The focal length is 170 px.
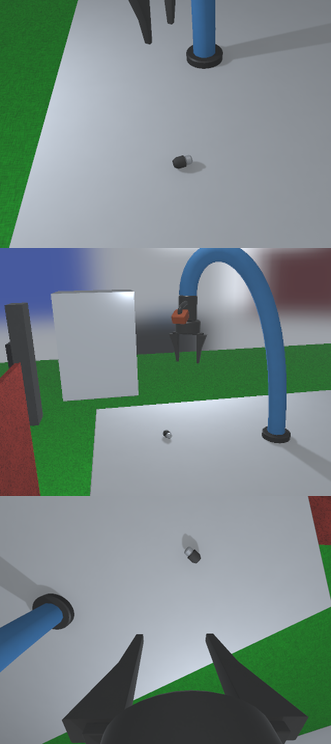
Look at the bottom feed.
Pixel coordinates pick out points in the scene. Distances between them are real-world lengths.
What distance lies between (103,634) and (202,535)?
343 mm

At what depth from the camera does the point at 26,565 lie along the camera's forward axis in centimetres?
37.4

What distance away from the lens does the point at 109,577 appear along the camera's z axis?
1.270 ft

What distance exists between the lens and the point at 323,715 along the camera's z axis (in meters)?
1.816

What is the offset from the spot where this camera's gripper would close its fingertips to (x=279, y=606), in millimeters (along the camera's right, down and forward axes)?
(278, -53, 252)

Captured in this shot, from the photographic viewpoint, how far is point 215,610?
42.5 centimetres

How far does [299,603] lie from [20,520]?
25.64 inches

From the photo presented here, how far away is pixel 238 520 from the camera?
0.341 meters

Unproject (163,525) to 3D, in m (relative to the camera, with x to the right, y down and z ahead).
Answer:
(-0.005, -0.194, 0.343)

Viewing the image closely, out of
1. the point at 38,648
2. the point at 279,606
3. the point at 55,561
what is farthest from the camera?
the point at 38,648

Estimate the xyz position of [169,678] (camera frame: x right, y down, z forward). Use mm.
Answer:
(13, 185, 522)

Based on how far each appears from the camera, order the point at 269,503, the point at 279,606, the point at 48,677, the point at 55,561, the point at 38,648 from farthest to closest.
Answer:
the point at 48,677 > the point at 38,648 > the point at 279,606 > the point at 55,561 > the point at 269,503

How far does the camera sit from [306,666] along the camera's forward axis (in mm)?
1519

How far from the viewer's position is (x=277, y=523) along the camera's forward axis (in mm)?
343

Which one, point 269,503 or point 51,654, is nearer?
point 269,503

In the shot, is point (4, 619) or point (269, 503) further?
point (4, 619)

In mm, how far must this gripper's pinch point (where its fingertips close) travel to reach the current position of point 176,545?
261

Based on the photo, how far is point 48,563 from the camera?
1.225ft

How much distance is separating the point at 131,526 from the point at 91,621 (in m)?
0.250

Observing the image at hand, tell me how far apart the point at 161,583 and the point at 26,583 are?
1.040 feet

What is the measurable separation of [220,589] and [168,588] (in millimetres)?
126

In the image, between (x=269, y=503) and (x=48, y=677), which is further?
(x=48, y=677)

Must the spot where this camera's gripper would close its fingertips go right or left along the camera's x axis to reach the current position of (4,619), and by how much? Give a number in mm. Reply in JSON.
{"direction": "left", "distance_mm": 424}

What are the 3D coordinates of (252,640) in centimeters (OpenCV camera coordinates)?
(24.3, 5.6, 46.3)

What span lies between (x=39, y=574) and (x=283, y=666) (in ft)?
6.058

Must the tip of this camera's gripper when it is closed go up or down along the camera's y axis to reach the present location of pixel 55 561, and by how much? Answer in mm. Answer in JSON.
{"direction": "up", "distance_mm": 149}

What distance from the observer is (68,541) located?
355 mm
